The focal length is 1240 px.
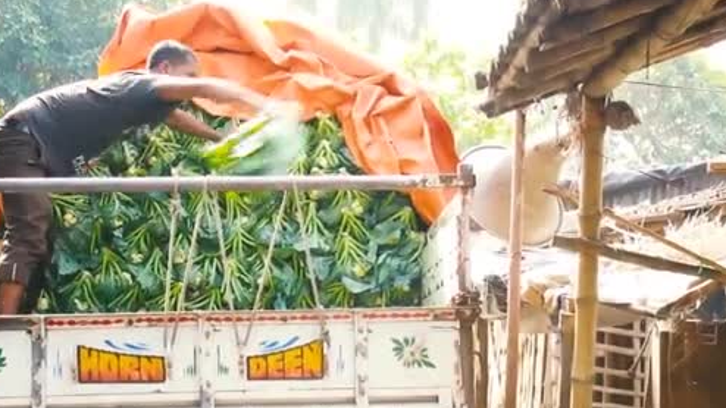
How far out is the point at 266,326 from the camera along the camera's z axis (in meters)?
5.09

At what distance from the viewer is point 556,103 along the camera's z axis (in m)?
5.83

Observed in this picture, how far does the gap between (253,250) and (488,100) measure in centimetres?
135

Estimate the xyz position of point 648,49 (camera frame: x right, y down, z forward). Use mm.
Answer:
(991, -538, 4279)

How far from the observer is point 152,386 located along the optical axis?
5074mm

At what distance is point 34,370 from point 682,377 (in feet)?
15.2

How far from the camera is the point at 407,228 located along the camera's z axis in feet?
20.2

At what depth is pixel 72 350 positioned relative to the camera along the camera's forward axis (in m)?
5.04

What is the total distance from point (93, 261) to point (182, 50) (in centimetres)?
129

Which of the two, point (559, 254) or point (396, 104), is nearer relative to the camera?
point (396, 104)

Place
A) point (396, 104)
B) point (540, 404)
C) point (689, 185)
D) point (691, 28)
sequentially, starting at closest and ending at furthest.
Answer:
point (691, 28) → point (396, 104) → point (540, 404) → point (689, 185)

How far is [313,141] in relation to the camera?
6541 mm

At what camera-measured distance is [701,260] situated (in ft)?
16.3

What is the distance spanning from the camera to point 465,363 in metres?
5.10

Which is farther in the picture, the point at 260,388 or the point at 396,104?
the point at 396,104

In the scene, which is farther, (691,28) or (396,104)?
(396,104)

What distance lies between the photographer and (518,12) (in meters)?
4.13

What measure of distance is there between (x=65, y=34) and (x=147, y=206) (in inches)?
360

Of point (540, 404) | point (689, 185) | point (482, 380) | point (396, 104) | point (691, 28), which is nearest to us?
point (691, 28)

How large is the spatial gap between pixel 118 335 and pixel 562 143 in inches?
90.7

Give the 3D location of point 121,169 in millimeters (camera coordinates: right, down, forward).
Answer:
(-1241, -177, 6365)

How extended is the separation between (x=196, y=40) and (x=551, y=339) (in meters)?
3.88

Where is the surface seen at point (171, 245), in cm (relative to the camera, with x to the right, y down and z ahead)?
(-85, 19, 548)
